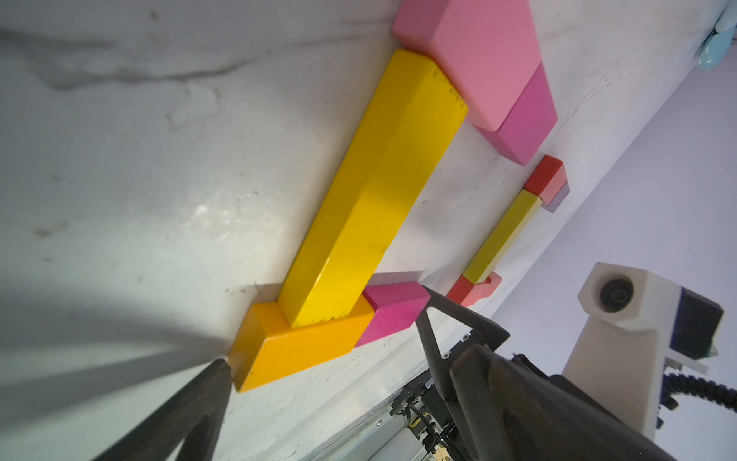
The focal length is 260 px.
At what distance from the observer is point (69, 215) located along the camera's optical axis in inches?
1.99

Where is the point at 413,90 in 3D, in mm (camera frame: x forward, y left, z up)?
(68, -14, 33)

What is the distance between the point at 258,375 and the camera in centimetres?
9.6

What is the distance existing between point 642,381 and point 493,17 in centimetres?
17.4

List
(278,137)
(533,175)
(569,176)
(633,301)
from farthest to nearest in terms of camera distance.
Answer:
(569,176) → (533,175) → (633,301) → (278,137)

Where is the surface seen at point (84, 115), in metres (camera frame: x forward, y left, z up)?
(0.045, 0.048, 0.018)

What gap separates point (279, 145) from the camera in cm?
6.8

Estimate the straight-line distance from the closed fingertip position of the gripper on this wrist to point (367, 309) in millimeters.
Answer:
35

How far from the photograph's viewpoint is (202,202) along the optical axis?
0.065 m

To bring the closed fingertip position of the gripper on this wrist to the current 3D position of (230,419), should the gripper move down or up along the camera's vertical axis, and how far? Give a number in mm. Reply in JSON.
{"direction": "down", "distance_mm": 41}

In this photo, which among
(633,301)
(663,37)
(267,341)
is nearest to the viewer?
(267,341)

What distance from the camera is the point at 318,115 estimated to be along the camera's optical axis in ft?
0.231

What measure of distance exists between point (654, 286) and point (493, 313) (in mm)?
563

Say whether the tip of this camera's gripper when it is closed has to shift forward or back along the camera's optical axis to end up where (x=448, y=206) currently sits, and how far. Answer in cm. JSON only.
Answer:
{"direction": "forward", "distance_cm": 5.7}

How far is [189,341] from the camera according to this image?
86 mm

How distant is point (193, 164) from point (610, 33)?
9.47 inches

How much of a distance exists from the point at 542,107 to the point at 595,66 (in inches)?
4.13

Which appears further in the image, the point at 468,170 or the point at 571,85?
the point at 571,85

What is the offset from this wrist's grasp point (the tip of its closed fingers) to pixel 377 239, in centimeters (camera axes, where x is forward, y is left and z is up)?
(0.0, -0.6, 4.6)

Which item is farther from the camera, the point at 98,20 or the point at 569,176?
the point at 569,176

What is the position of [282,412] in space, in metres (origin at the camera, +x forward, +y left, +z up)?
(0.165, 0.051, -0.111)

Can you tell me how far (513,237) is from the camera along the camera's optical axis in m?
0.234

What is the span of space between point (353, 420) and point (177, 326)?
300mm

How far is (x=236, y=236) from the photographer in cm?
7.6

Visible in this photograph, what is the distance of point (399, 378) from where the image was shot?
1.131 feet

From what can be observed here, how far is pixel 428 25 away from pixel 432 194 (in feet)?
0.259

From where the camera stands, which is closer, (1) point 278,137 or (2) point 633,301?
(1) point 278,137
